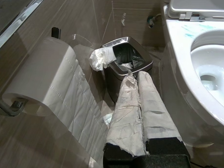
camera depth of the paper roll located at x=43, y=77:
20.7 centimeters
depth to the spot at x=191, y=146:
73.5 centimeters
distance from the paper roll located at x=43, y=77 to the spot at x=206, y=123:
42.0 centimeters
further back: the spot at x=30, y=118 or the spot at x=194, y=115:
the spot at x=194, y=115
